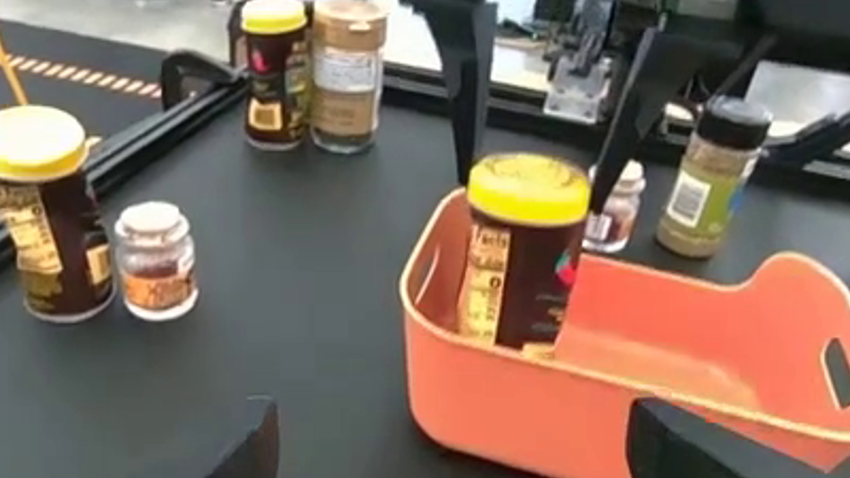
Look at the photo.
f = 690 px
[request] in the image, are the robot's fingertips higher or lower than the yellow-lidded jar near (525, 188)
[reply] lower
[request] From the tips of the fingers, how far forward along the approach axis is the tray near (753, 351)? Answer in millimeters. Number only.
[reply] 252
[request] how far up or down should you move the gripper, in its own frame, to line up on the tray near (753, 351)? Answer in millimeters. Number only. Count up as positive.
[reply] -89
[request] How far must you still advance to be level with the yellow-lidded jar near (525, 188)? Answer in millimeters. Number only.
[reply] 165
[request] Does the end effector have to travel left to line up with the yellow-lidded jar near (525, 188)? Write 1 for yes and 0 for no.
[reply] 0
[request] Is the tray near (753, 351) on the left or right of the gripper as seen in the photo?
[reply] right
